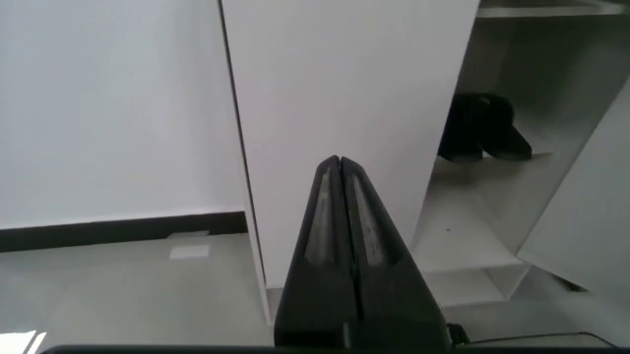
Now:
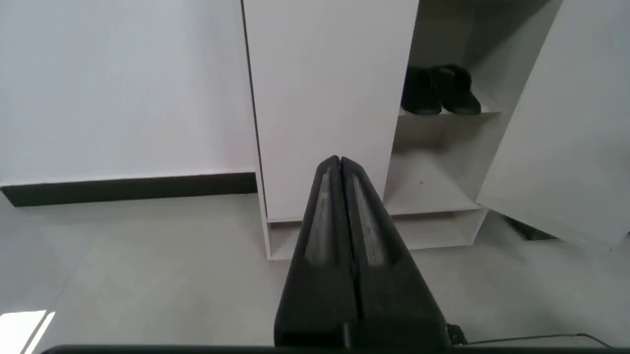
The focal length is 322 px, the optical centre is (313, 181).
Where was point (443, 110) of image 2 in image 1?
[484, 154]
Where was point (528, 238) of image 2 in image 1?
[572, 289]
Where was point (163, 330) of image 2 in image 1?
out of view
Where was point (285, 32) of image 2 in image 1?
[289, 73]
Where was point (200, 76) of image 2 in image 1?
[185, 108]
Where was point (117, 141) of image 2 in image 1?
[91, 182]
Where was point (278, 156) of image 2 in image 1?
[280, 218]
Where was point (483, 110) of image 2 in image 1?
[533, 153]
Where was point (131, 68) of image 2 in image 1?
[101, 101]
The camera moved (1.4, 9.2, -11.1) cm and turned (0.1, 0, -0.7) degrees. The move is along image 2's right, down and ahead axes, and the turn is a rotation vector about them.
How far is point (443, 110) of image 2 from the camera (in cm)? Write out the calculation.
Same point in image 1: (484, 154)
Lens distortion: small
With the camera's turn undone = (484, 154) rotated by (-0.1, 0, 0.7) degrees = (484, 157)
Disparity in y = 157 − 110 = 47 px
Pixels from centre = 157 − 181 = -24 px
Depth = (focal length × move down − pixels from centre × move ahead) / disparity = (322 × 9.2 − (-24) × (-11.1)) / 47 = (2962.4 − 266.4) / 47 = 2696 / 47 = 57.4 cm
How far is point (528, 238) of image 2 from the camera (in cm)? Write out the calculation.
Same point in image 1: (572, 289)
Lens distortion: small
With the camera's turn undone = (572, 289) rotated by (-0.1, 0, 0.7) degrees = (571, 293)
Disparity in y = 293 − 238 = 55 px
Pixels from centre = 293 − 181 = 112 px
Depth = (focal length × move down − pixels from centre × move ahead) / disparity = (322 × 9.2 − 112 × (-11.1)) / 55 = (2962.4 − (-1243.2)) / 55 = 4205.6 / 55 = 76.5 cm
